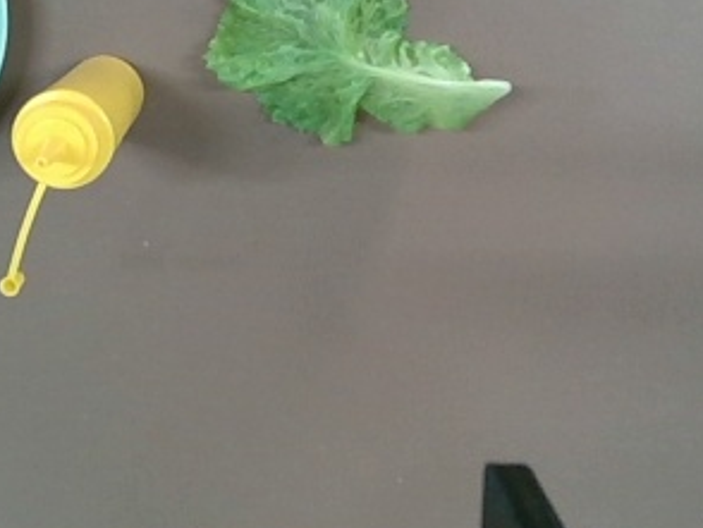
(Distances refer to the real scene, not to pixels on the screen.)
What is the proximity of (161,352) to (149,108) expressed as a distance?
16.4 centimetres

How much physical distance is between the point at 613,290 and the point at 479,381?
10.5 cm

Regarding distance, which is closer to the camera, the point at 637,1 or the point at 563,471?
the point at 637,1

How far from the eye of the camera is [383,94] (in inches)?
21.31

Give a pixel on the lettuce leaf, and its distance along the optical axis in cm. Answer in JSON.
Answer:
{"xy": [335, 39], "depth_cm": 52.9}

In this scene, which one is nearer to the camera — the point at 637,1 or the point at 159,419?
the point at 637,1

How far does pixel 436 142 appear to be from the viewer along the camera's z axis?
1.889 ft

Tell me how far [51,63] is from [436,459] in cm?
36.5

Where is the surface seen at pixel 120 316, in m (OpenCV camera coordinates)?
(-0.152, 0.034, 0.606)

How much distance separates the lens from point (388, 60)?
54.0cm

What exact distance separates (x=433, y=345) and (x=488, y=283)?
0.181 ft

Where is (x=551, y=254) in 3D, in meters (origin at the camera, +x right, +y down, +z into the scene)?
(0.126, -0.008, 0.606)

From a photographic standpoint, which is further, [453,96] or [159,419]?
[159,419]

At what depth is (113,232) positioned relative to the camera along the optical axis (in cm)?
58.5

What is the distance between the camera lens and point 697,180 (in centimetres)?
59.4

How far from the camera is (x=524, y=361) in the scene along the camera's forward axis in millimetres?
632

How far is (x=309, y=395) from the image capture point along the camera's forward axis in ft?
2.076

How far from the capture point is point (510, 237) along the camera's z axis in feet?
1.970
